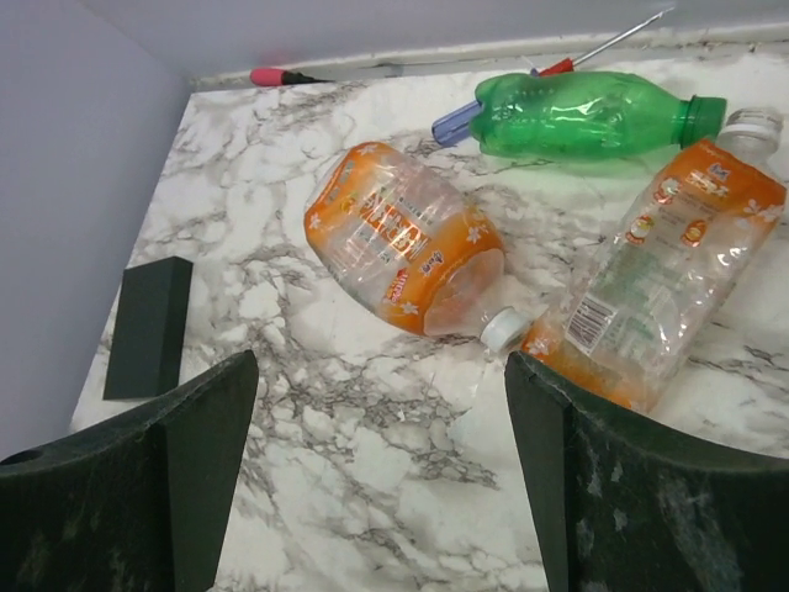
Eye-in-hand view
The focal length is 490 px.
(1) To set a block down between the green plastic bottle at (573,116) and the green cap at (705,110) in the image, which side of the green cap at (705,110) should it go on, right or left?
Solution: left
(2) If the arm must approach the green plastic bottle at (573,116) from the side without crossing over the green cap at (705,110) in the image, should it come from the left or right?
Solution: left
